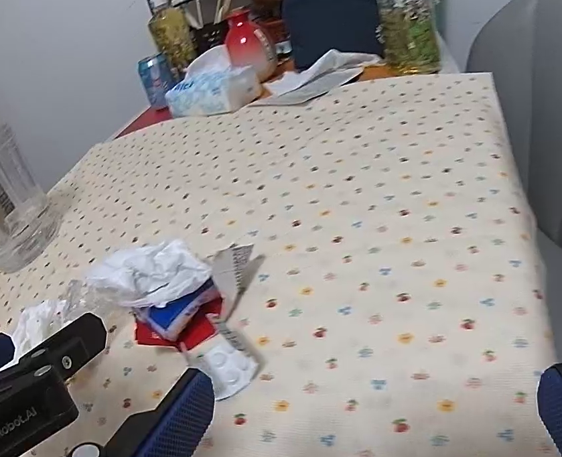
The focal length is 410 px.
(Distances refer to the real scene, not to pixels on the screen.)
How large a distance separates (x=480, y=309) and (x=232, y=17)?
0.678 metres

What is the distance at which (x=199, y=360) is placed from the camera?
0.259 m

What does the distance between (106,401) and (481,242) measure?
0.950 ft

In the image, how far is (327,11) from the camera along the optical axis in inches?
24.70

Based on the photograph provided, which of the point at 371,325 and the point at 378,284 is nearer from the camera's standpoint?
the point at 371,325

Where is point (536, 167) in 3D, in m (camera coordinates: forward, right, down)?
(0.619, 0.442, -0.116)

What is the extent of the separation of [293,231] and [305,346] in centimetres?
11.8

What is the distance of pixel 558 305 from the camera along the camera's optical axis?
20.01 inches

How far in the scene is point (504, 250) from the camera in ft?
0.826

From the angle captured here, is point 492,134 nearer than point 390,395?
No

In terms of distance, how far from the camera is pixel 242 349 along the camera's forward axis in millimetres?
222

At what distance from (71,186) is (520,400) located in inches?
26.82

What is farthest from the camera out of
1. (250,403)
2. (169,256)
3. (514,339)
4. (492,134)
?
(492,134)

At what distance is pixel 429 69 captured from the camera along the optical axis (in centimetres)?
57.3

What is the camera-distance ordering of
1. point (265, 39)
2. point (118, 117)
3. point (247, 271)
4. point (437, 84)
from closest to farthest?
point (247, 271) < point (437, 84) < point (265, 39) < point (118, 117)

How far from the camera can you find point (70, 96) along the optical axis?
125.3cm

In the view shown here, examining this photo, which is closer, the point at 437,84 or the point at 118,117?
the point at 437,84

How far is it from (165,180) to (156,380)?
290 millimetres

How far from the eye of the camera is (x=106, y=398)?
0.841ft

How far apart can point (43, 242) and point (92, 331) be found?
37.6 centimetres

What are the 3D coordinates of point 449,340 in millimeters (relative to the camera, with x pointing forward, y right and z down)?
(212, 94, 63)

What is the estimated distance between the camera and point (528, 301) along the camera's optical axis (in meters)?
0.215

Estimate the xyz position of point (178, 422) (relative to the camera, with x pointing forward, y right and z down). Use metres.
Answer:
(0.090, -0.027, 0.046)
